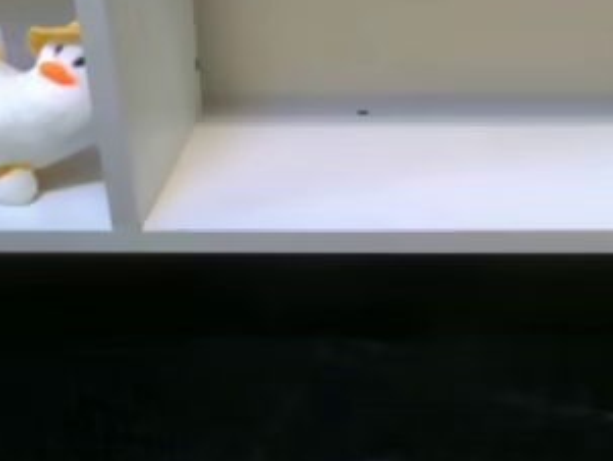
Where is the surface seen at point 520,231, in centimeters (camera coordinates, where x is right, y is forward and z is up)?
(9.9, 30.7, -0.1)

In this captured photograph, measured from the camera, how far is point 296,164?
0.38 meters

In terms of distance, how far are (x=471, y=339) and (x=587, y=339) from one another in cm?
6.5

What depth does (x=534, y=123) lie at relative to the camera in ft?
1.42

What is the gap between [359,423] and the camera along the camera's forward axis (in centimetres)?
32.0

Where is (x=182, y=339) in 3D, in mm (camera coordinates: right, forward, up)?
(-70, 380, -62)

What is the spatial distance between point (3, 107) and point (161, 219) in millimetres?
93

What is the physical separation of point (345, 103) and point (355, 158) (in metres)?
0.09

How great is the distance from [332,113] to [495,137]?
0.11m

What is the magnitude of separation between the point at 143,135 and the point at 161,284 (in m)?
0.13

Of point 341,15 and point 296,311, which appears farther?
point 341,15

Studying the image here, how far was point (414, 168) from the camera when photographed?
1.226 feet

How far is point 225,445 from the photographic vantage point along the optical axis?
31.1 cm

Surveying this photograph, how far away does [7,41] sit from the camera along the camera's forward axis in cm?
41.2

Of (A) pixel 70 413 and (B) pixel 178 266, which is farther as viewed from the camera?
(B) pixel 178 266

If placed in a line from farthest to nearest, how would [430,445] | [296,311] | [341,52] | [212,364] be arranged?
[341,52], [296,311], [212,364], [430,445]

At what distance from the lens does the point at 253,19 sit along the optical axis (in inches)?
17.76

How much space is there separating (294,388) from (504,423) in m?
0.10

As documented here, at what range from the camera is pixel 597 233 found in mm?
306

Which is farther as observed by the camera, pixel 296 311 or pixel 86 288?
pixel 86 288

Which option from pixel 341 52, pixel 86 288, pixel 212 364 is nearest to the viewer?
pixel 212 364

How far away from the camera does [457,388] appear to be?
33.9cm

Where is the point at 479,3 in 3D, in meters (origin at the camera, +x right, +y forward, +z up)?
(0.116, 0.444, 0.152)
